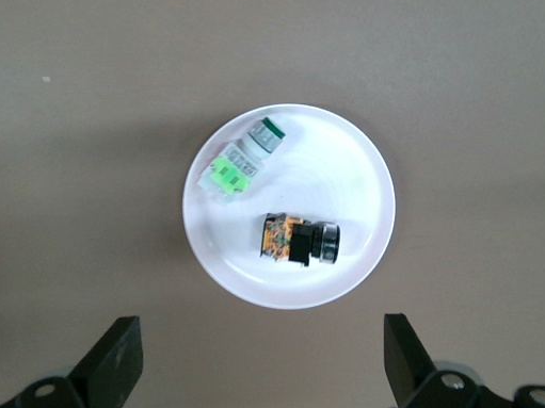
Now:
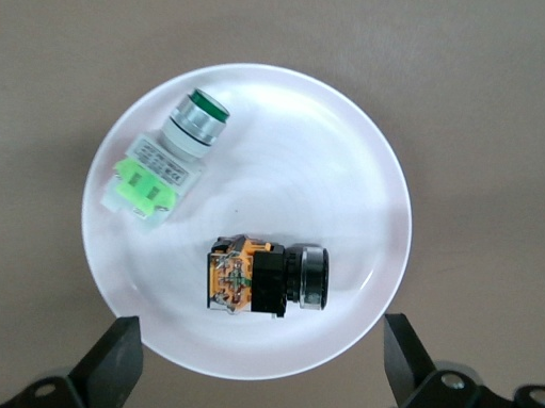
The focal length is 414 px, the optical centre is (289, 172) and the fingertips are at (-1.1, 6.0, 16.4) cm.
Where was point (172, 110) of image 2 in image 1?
[249, 128]
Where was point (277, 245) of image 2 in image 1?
[307, 221]
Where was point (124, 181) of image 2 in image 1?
[216, 171]
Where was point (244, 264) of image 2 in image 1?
[287, 230]
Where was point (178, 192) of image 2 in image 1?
[250, 181]
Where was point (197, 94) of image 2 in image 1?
[267, 120]
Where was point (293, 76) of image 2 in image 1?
[327, 114]
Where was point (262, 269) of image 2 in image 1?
[298, 234]
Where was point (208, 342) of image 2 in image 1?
[258, 281]
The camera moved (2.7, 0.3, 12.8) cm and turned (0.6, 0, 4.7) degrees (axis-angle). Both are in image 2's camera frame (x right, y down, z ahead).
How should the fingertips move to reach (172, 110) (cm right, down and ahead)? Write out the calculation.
Same point in image 1: (249, 128)
Lens distortion: small
Corrected for the turn = (249, 128) rotated by (-0.6, 0, -4.7) degrees = (246, 136)
Parallax in x = 246 - 172 = 74 px
Pixels from centre = 246 - 289 = -43 px
Depth = (focal length * move right - pixels from centre * move ahead) / parallax = (414 * 2.7 - (-43) * 12.8) / 74 = (1117.8 - (-550.4)) / 74 = 1668.2 / 74 = 22.5 cm
Right of the camera = (x - centre x) * depth / focal length = (172 - 289) * 22.5 / 414 = -6.4 cm
Down from the camera = (y - centre y) * depth / focal length = (110 - 172) * 22.5 / 414 = -3.4 cm
From the fingertips = (right, down, depth) - fingertips = (-6.4, -3.4, 22.5) - (-1.1, 6.0, 16.4) = (-5.3, -9.4, 6.1) cm
Would closing now pinch that exact spot? no
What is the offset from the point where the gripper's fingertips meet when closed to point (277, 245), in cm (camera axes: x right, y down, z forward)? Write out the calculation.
Same point in image 1: (307, 221)
Lens distortion: small
Corrected for the turn = (307, 221) rotated by (-0.6, 0, -4.7) degrees = (311, 224)
Parallax in x = 311 - 277 = 34 px
Pixels from centre = 311 - 289 = 22 px
Depth = (focal length * move right - pixels from centre * move ahead) / parallax = (414 * 2.7 - 22 * 12.8) / 34 = (1117.8 - 281.6) / 34 = 836.2 / 34 = 24.6 cm
Right of the camera = (x - centre x) * depth / focal length = (277 - 289) * 24.6 / 414 = -0.7 cm
Down from the camera = (y - centre y) * depth / focal length = (245 - 172) * 24.6 / 414 = 4.3 cm
From the fingertips = (right, down, depth) - fingertips = (-0.7, 4.3, 24.6) - (-1.1, 6.0, 16.4) = (0.4, -1.7, 8.2) cm
Would closing now pinch that exact spot? no
